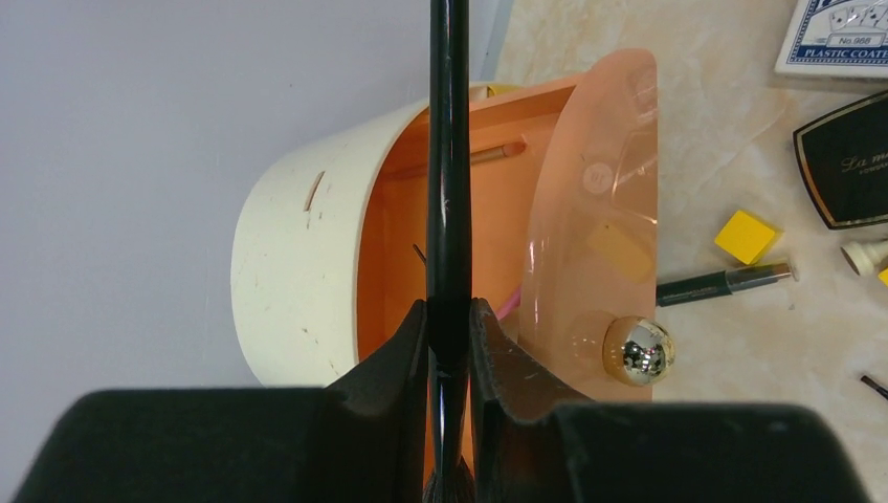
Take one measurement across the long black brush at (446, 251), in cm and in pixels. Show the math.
Actual size ≈ 1.3 cm
Edge pixels: (427, 251), (471, 251)
Apparent size = 471 − 427 = 44 px
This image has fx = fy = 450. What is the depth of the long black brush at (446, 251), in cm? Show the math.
Depth = focal length × actual size ÷ apparent size = 450 × 1.3 ÷ 44 = 13.3 cm
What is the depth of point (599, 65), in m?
0.15
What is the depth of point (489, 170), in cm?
22.4
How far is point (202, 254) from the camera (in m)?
0.37
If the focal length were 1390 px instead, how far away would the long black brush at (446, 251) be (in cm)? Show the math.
Depth = focal length × actual size ÷ apparent size = 1390 × 1.3 ÷ 44 = 41.1 cm
